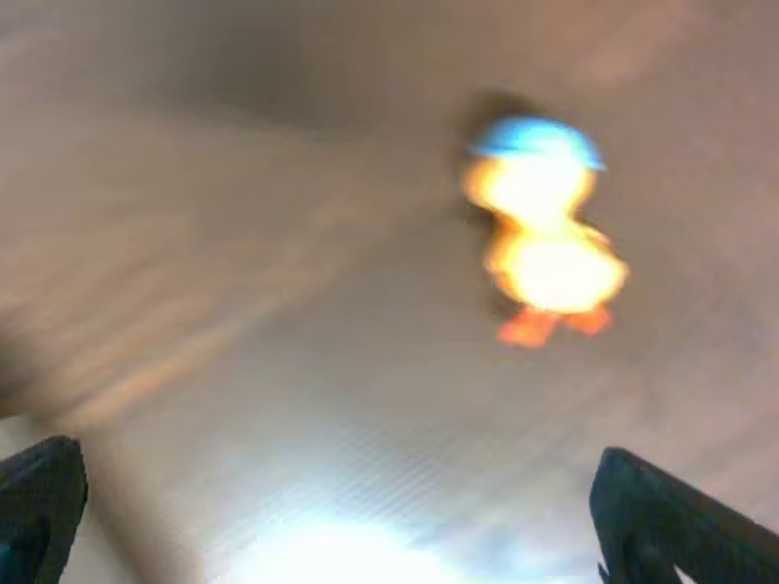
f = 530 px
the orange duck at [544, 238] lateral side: right
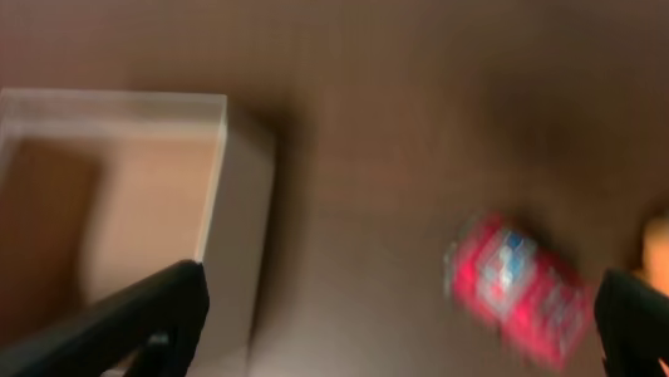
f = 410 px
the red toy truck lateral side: right
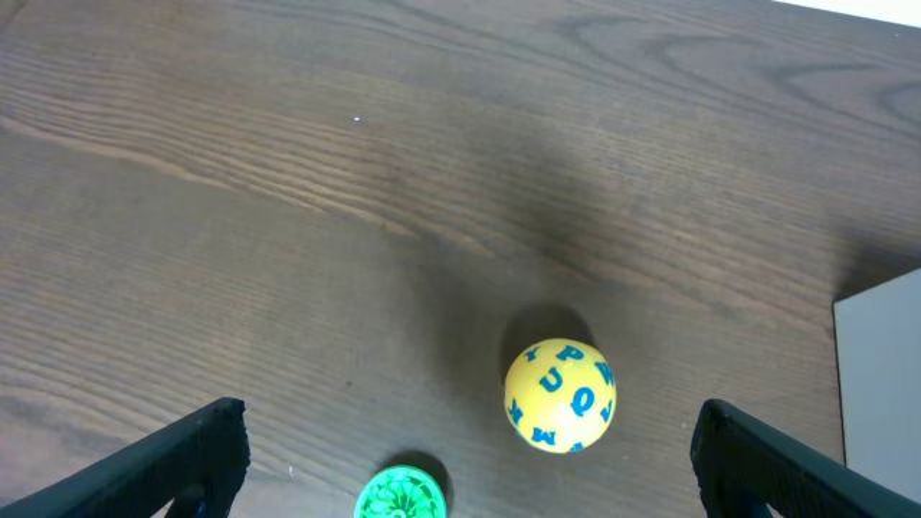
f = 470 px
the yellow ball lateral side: right
